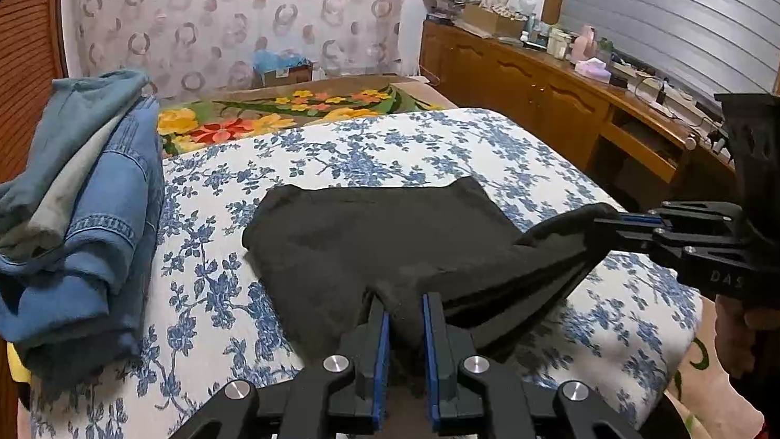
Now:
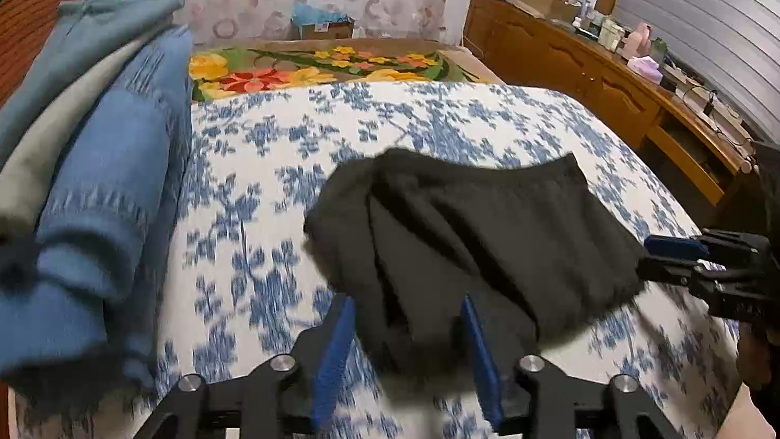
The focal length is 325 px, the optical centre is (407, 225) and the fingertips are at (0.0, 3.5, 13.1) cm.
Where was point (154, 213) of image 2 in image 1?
[140, 234]
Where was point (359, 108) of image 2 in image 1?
[292, 150]
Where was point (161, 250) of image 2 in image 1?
[146, 262]
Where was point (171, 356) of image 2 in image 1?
[153, 336]
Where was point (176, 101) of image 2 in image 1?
[150, 158]
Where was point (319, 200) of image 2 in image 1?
[252, 222]
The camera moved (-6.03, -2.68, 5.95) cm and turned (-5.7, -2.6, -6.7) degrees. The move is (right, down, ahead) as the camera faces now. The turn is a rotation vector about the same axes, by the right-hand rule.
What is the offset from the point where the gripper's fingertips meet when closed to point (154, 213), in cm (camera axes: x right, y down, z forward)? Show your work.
Match in image 1: (140, 234)
Lens distortion: too large to triangulate
Depth ≈ 12.2 cm
Right of the camera ≈ -12.3 cm
Down from the camera ≈ -0.6 cm
From the fingertips = (right, down, depth) - fingertips = (-12.3, -0.6, 12.2) - (0.0, 3.5, 13.1) = (-12.3, -4.1, -0.9) cm
Between the fingers? no
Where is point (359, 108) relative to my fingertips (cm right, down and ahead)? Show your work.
Match in image 1: (292, 150)
Lens distortion: too large to triangulate
Depth ≈ 29.6 cm
Right of the camera ≈ -4.7 cm
Down from the camera ≈ -11.2 cm
From the fingertips = (right, down, depth) - fingertips = (-4.7, -11.2, 29.6) - (0.0, 3.5, 13.1) = (-4.7, -14.7, 16.5) cm
Between the fingers? no
